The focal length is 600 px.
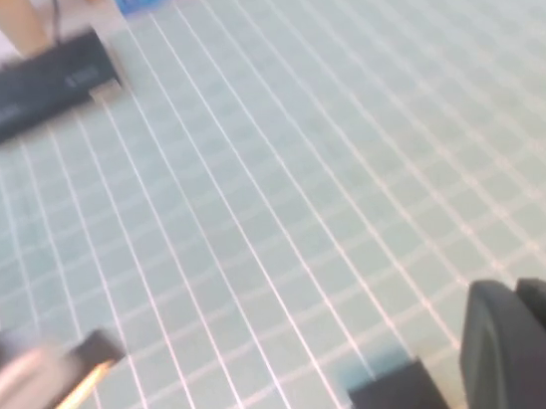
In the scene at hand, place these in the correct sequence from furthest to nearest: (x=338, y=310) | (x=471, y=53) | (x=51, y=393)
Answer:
(x=471, y=53) > (x=338, y=310) > (x=51, y=393)

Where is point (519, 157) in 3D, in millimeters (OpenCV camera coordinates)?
(277, -53, 681)

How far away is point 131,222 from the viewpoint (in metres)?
0.714

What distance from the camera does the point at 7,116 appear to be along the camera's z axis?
0.812 m

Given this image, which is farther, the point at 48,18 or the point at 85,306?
the point at 48,18

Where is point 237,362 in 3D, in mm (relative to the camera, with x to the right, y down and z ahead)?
(-34, 153, 580)

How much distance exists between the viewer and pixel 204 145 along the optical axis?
775 millimetres

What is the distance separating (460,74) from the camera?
2.563 feet

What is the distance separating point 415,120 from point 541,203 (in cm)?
18.2

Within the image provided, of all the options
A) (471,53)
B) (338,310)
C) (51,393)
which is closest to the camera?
(51,393)

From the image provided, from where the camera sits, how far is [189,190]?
0.730 meters

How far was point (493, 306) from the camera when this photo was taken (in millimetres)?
97

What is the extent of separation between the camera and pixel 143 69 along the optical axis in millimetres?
903

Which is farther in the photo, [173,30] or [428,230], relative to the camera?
[173,30]

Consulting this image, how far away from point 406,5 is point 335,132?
0.272m

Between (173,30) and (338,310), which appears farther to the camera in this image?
(173,30)

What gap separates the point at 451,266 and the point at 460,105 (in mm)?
235

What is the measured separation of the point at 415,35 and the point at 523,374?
2.737 feet

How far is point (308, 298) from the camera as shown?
611 millimetres

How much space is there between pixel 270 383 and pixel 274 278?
11.6cm

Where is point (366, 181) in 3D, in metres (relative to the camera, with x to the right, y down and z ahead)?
(0.107, -0.026, 0.693)

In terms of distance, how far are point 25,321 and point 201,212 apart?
0.220 meters

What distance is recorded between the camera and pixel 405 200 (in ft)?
2.194
